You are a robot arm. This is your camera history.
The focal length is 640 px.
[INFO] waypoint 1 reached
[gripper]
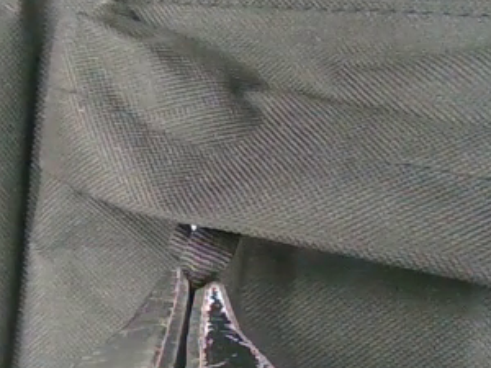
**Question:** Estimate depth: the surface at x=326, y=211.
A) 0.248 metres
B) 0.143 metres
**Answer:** B

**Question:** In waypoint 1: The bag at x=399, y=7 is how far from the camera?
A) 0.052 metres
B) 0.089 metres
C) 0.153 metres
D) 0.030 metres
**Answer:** C

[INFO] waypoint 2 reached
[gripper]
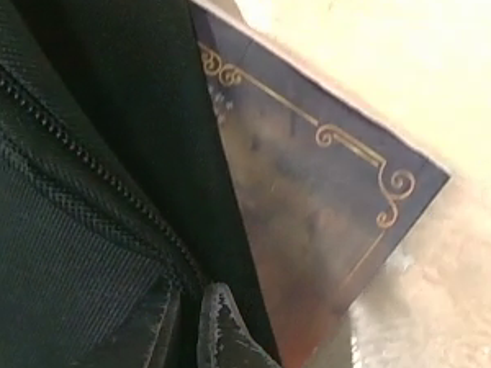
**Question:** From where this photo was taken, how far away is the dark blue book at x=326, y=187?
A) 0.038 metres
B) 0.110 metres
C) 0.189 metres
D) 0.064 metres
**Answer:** C

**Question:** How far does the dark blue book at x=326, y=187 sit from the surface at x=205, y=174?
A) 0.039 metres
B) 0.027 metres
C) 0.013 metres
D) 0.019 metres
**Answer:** A

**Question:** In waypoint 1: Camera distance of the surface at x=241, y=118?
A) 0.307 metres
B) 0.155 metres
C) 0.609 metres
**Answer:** B

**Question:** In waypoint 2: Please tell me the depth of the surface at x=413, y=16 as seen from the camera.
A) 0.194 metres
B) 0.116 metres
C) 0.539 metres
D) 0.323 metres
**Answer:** A

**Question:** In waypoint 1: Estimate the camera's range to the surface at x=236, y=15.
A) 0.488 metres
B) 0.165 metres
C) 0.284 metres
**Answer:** B

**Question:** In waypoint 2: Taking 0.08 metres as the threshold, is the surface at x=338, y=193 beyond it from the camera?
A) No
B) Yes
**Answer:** B

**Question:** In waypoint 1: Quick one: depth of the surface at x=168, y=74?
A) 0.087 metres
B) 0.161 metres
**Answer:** B

